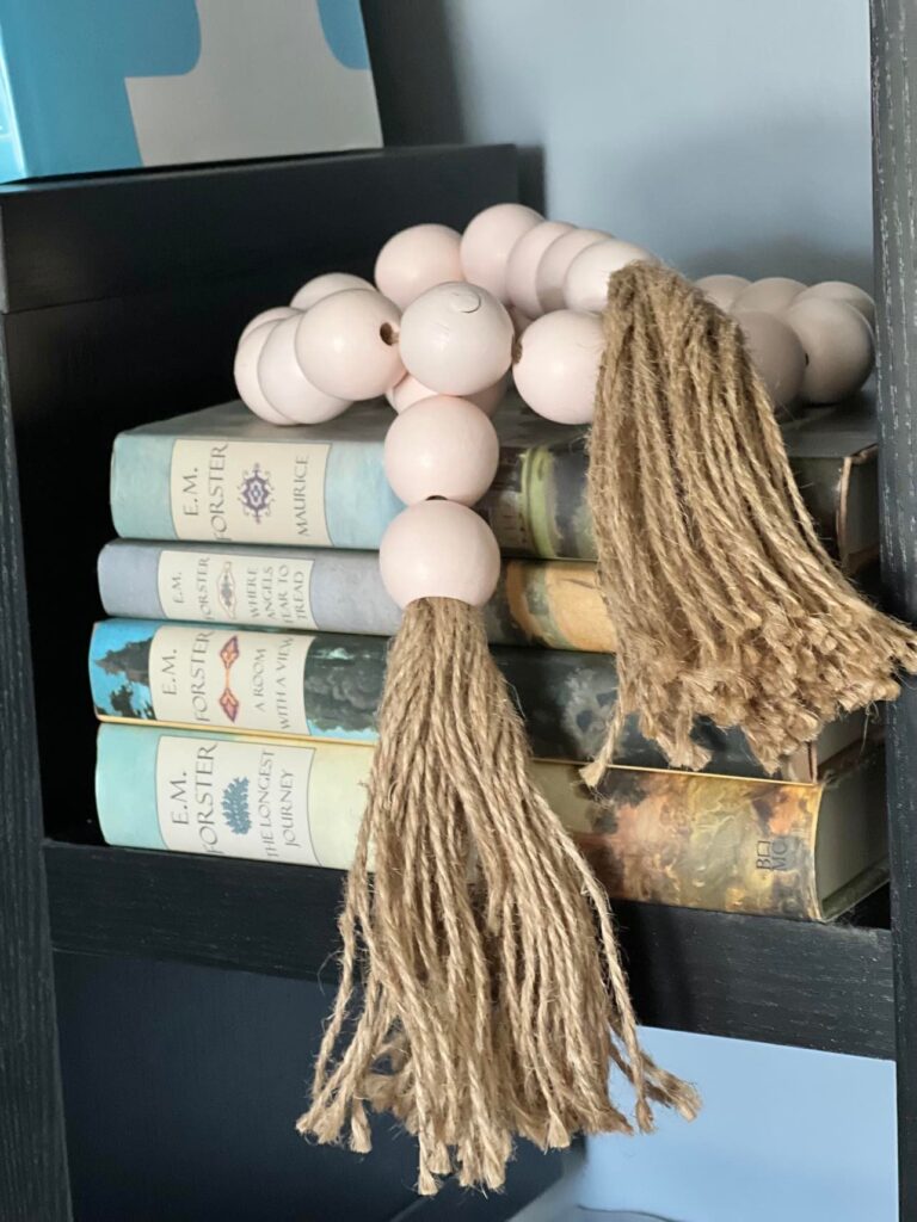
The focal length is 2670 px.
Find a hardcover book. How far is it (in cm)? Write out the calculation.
Position in the image: (610, 828)
Endpoints: (97, 779), (879, 853)
Size in the image = √((879 - 97)² + (853 - 779)²) = 785 px
True size ≈ 21.1 cm
Depth = focal length × true size / size in the image = 2670 × 21.1 / 785 = 71.8 cm
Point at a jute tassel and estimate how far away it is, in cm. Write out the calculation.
Position in the image: (469, 936)
Endpoints: (430, 599), (499, 1185)
Size in the image = √((499 - 430)² + (1185 - 599)²) = 590 px
True size ≈ 15.3 cm
Depth = focal length × true size / size in the image = 2670 × 15.3 / 590 = 69.2 cm
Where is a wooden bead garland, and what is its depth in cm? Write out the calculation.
Position in the image: (448, 696)
Endpoints: (462, 1179), (609, 241)
Size in the image = √((609 - 462)² + (1179 - 241)²) = 949 px
True size ≈ 24.7 cm
Depth = focal length × true size / size in the image = 2670 × 24.7 / 949 = 69.5 cm
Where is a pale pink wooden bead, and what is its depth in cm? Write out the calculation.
Position in the image: (422, 393)
Endpoints: (386, 394), (505, 395)
Size in the image = √((505 - 386)² + (395 - 394)²) = 119 px
True size ≈ 3.3 cm
Depth = focal length × true size / size in the image = 2670 × 3.3 / 119 = 74.0 cm
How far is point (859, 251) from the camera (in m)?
0.95
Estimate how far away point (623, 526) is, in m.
0.67
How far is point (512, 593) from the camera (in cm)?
72.2
